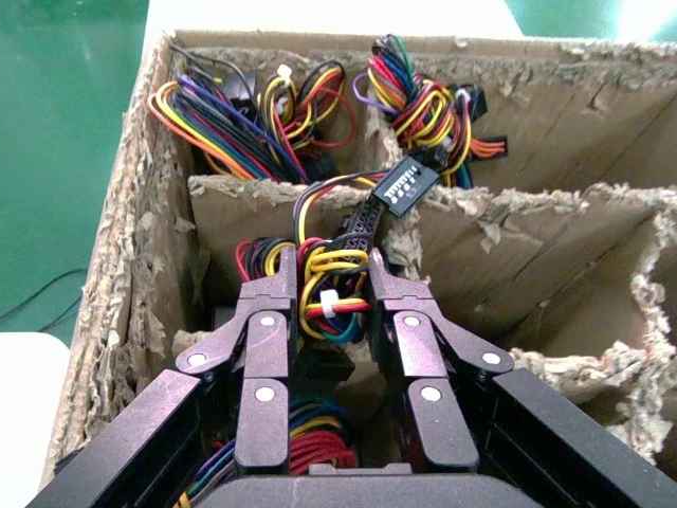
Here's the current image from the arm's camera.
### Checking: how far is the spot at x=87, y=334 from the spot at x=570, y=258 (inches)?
9.1 inches

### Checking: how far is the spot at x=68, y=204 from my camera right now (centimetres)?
114.9 centimetres

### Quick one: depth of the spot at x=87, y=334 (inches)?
5.0 inches

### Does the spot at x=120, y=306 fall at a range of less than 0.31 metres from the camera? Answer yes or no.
yes

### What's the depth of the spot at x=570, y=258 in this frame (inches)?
9.9 inches

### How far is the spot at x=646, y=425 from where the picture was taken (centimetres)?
16.9 centimetres

